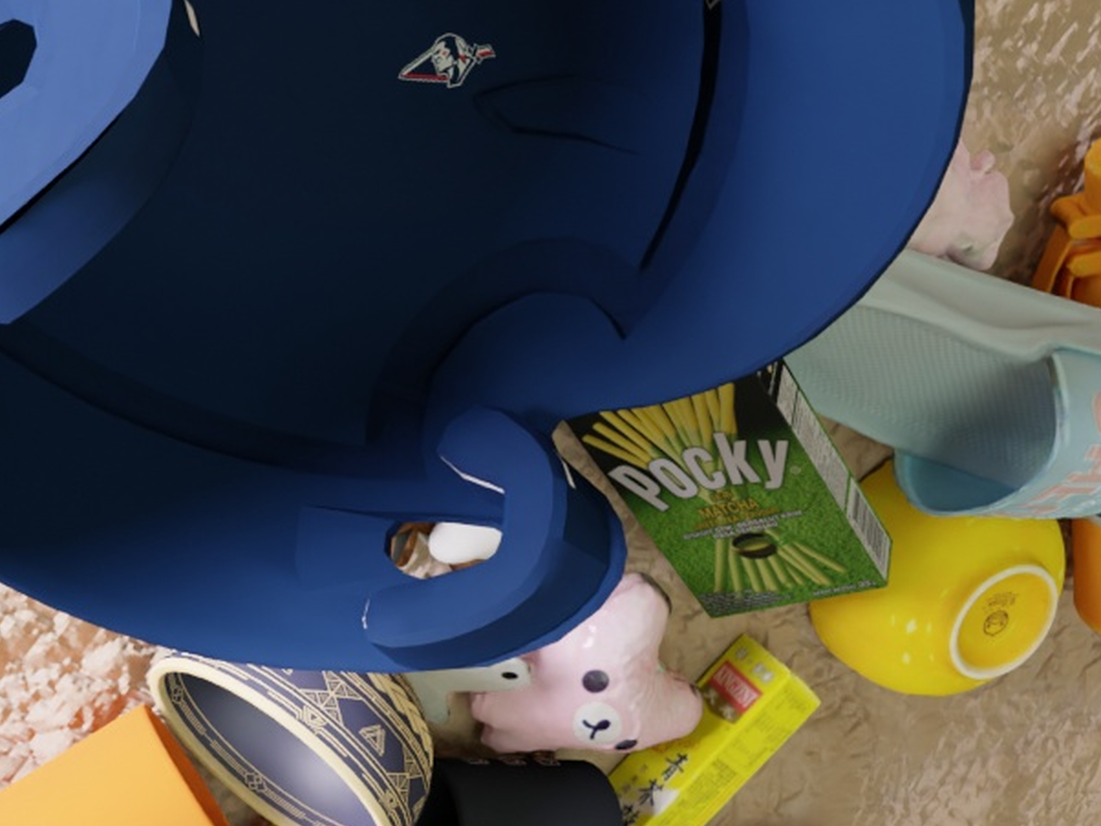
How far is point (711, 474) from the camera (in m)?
0.65
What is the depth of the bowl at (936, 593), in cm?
75.5
